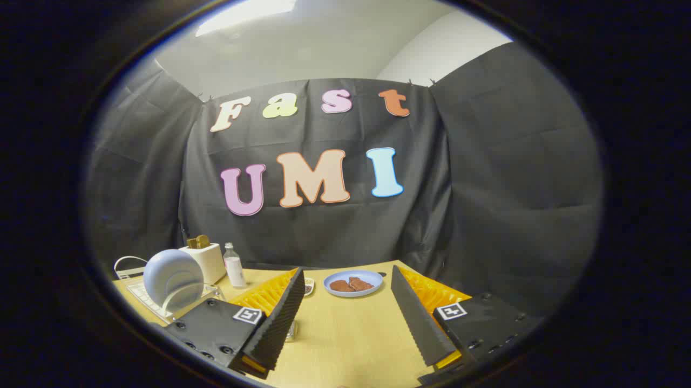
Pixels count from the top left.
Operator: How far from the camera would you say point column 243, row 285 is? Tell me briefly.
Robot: The distance from the camera to point column 243, row 285 is 47.0 cm.
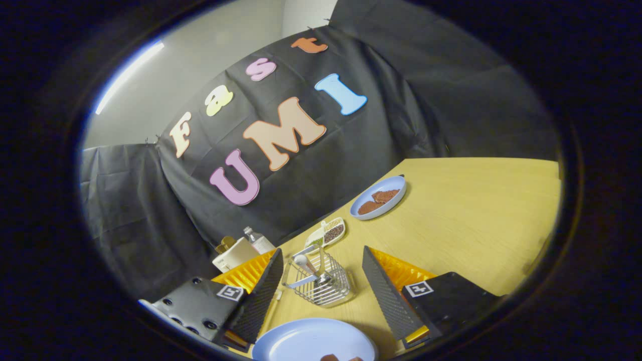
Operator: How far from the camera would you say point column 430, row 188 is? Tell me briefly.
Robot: The distance from the camera to point column 430, row 188 is 38.6 cm.
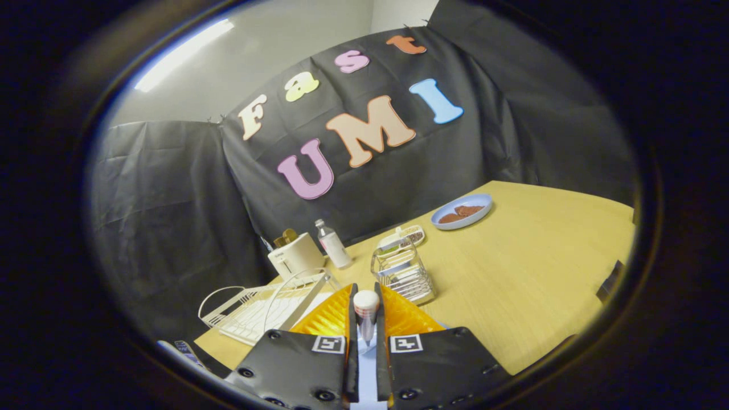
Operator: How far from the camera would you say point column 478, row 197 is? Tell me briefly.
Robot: The distance from the camera to point column 478, row 197 is 54.1 cm.
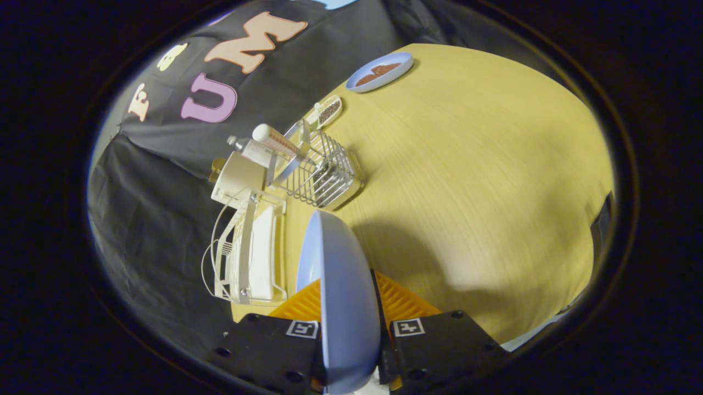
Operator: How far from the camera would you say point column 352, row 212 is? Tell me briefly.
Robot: The distance from the camera to point column 352, row 212 is 23.1 cm.
